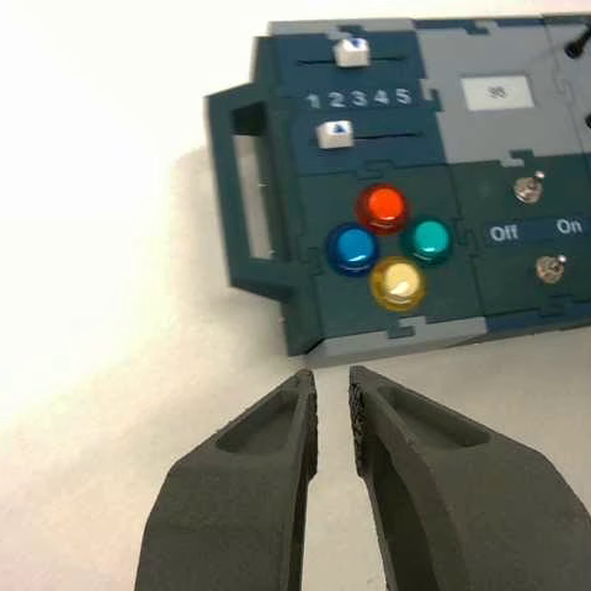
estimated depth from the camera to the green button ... 31.5 centimetres
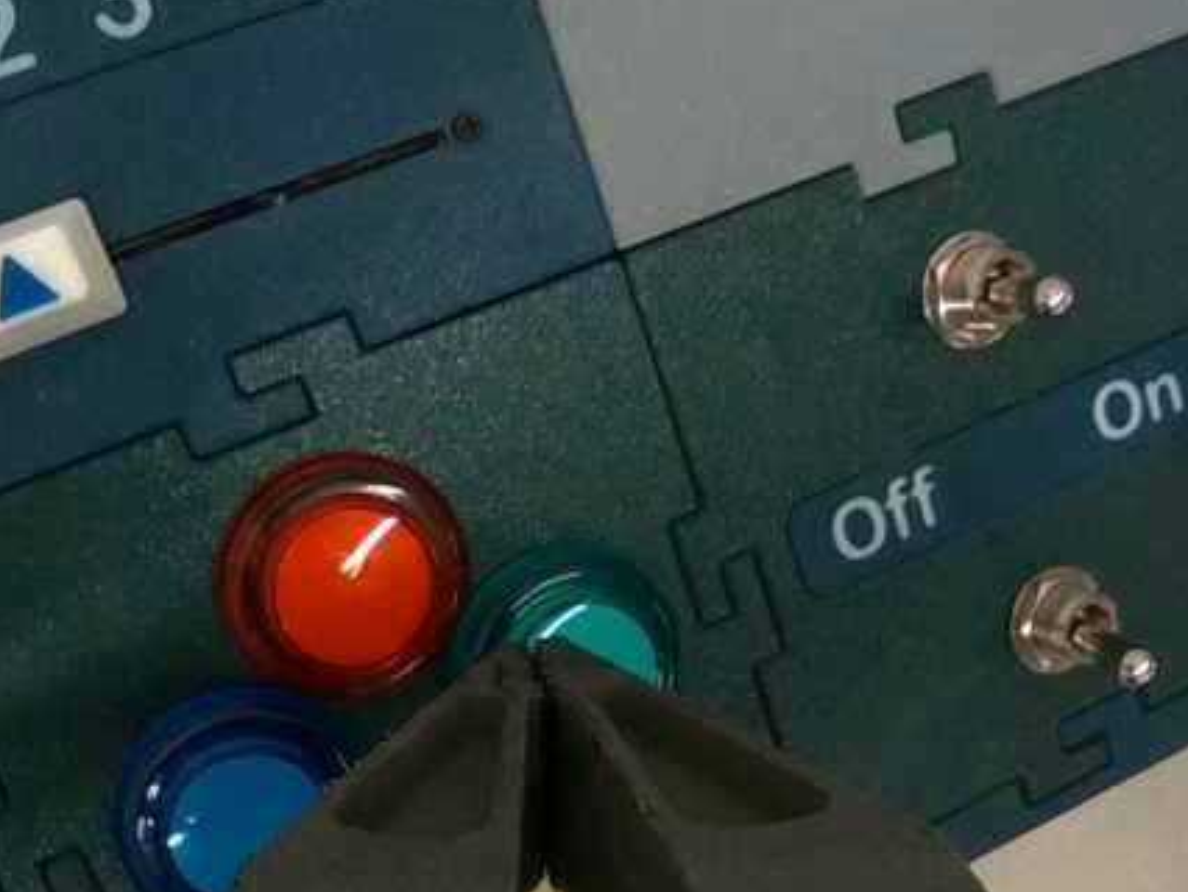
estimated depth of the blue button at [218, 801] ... 14.9 centimetres
